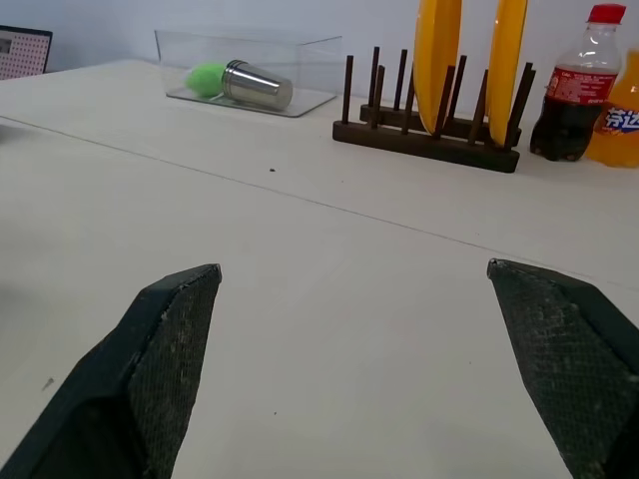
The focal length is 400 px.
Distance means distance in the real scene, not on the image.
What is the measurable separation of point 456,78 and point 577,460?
42.1cm

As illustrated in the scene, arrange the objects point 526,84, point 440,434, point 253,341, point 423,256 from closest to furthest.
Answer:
point 440,434, point 253,341, point 423,256, point 526,84

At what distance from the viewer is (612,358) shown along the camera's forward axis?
6.1cm

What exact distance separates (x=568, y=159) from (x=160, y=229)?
17.46 inches

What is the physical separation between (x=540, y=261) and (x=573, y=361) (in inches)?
9.15

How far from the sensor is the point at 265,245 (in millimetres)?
275

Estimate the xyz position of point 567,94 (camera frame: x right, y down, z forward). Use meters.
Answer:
(0.266, -0.155, 0.411)

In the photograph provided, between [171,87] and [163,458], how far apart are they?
2.091 ft

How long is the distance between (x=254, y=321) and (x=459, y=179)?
0.275 meters

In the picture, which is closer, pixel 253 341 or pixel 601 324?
pixel 601 324

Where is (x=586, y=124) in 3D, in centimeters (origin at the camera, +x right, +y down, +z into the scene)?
(29.2, -12.6, 42.0)

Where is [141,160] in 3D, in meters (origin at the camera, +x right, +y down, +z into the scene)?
(-0.177, -0.082, 0.398)

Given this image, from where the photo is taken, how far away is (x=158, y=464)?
0.066m

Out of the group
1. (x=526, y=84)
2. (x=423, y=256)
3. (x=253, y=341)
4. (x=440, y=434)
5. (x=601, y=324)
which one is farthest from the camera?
(x=526, y=84)

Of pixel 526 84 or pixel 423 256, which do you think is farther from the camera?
pixel 526 84

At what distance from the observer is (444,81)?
0.393 metres

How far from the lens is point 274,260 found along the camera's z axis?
26.1 centimetres

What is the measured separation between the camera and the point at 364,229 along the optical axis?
11.88 inches

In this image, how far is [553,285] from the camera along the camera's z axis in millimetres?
78

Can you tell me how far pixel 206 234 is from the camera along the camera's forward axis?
28.5 cm

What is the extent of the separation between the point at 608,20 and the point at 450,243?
1.003ft

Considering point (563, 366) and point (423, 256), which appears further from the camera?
point (423, 256)

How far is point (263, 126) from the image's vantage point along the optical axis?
50.8 centimetres
